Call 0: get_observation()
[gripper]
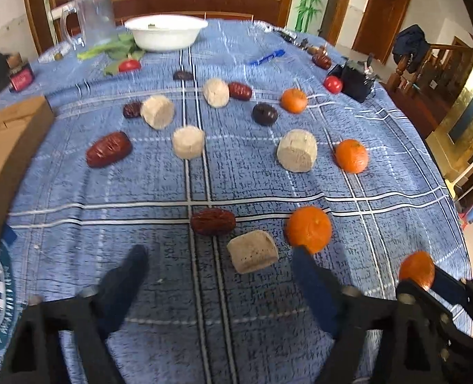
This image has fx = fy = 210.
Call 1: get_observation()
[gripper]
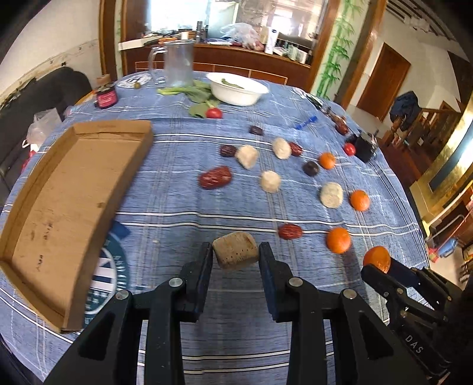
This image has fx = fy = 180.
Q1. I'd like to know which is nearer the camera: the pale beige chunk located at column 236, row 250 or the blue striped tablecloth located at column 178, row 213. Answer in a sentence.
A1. Between the pale beige chunk located at column 236, row 250 and the blue striped tablecloth located at column 178, row 213, the one closer to the camera is the pale beige chunk.

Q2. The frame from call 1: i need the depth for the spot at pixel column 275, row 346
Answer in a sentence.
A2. In camera coordinates, the spot at pixel column 275, row 346 has a depth of 13.1 centimeters.

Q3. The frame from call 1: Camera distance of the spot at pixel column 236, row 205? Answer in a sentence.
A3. Relative to the camera, the spot at pixel column 236, row 205 sits at a depth of 22.7 centimeters.

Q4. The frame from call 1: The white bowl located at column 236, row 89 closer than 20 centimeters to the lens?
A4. Nope

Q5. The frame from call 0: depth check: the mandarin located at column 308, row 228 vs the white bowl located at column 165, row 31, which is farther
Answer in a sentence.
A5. Of the mandarin located at column 308, row 228 and the white bowl located at column 165, row 31, the one with the larger depth is the white bowl.

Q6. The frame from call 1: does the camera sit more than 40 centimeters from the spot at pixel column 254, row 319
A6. Nope

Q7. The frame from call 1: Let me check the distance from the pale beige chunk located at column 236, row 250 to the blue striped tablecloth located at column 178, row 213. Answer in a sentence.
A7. Going straight from the pale beige chunk located at column 236, row 250 to the blue striped tablecloth located at column 178, row 213 covers 11.8 centimeters.

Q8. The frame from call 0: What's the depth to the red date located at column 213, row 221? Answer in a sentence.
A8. Seen from the camera, the red date located at column 213, row 221 lies at a depth of 13.9 centimeters.

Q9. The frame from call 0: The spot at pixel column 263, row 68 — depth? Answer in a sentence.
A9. Seen from the camera, the spot at pixel column 263, row 68 lies at a depth of 28.8 centimeters.

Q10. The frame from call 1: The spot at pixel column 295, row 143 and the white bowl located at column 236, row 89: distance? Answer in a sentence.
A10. The direct distance between the spot at pixel column 295, row 143 and the white bowl located at column 236, row 89 works out to 16.8 centimeters.

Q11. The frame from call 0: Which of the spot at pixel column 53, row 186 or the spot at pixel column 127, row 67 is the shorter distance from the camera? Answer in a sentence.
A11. Of the spot at pixel column 53, row 186 and the spot at pixel column 127, row 67, nearest the camera position is the spot at pixel column 53, row 186.

